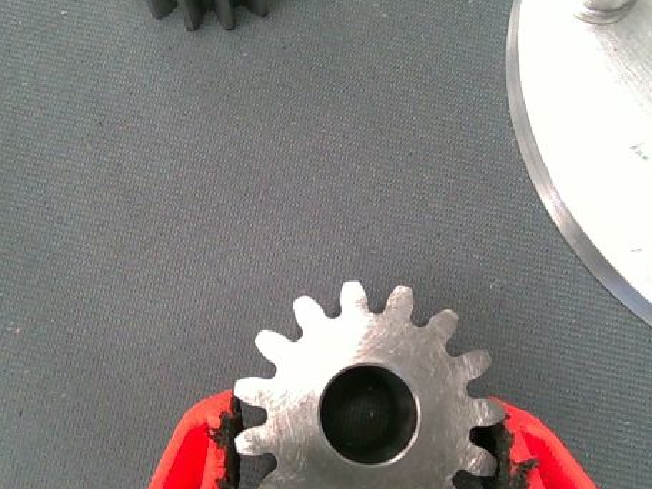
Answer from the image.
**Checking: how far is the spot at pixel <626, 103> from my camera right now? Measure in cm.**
I'd say 12.0cm.

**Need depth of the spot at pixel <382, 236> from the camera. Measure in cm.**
Maybe 11.8cm.

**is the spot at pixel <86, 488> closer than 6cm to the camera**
No

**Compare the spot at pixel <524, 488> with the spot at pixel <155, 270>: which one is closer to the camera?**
The spot at pixel <524, 488> is closer to the camera.

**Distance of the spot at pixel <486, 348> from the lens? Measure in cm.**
11.4cm from the camera.

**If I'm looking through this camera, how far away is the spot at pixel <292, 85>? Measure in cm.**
The spot at pixel <292, 85> sits about 12.6cm away.

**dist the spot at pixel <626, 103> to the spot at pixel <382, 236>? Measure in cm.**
Estimated: 5.9cm.

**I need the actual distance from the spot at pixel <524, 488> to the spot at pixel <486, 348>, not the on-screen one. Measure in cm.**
Just about 4.0cm.

